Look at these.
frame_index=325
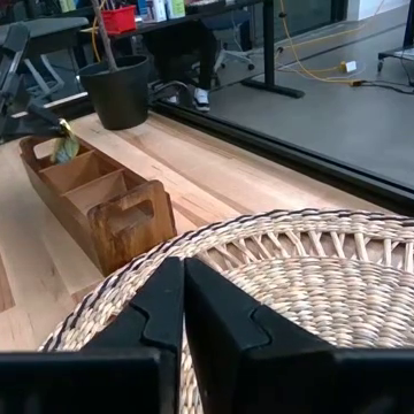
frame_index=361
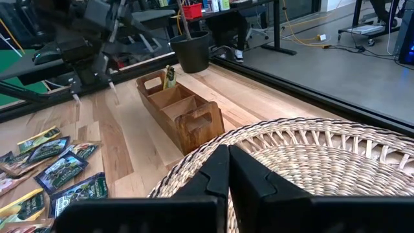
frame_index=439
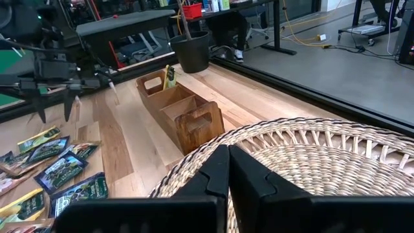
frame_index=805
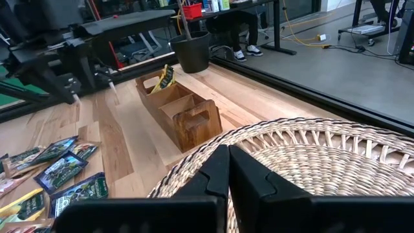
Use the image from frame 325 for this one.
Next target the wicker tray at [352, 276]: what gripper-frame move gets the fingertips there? Right: 133 millimetres, down: 85 millimetres and forward: 137 millimetres.
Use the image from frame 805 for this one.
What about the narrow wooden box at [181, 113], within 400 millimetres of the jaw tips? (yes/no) Yes.
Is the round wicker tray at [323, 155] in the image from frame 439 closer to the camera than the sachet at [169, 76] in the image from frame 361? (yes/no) Yes.
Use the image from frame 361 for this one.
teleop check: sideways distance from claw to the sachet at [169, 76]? Left: 105 millimetres.
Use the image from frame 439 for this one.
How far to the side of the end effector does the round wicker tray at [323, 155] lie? Right: 134 millimetres.
